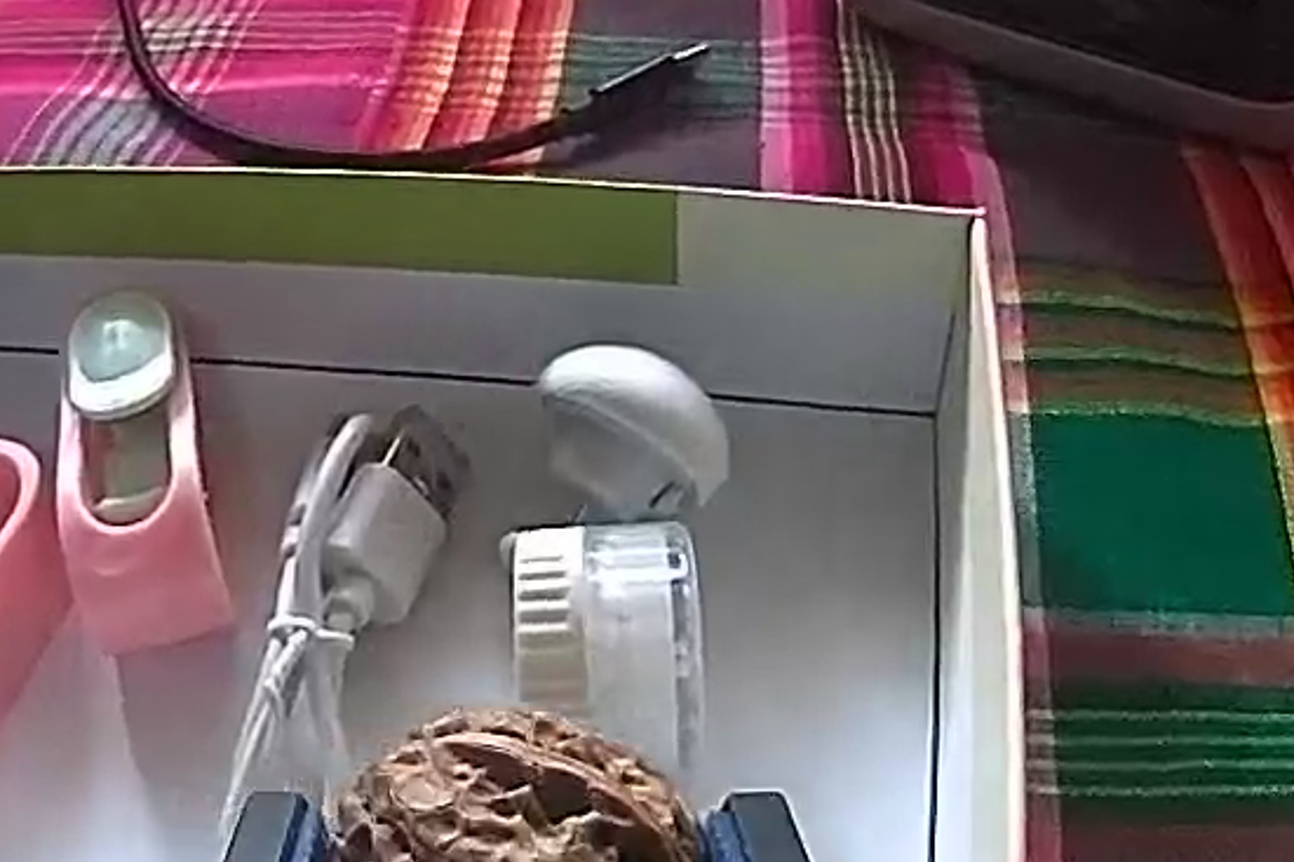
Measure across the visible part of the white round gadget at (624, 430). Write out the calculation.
True span ≈ 1.9 cm
Opposite edges: (553, 446), (714, 410)
Span in pixels = √((714 - 553)² + (446 - 410)²) = 165 px
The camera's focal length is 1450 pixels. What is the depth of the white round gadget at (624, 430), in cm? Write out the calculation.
Distance from the camera = focal length × true span / span in pixels = 1450 × 1.9 / 165 = 16.7 cm
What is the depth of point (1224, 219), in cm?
21.7
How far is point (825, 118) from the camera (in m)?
0.242
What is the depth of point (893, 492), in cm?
18.2
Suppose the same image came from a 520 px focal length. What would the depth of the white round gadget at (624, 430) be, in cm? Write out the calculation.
Distance from the camera = focal length × true span / span in pixels = 520 × 1.9 / 165 = 6.0 cm
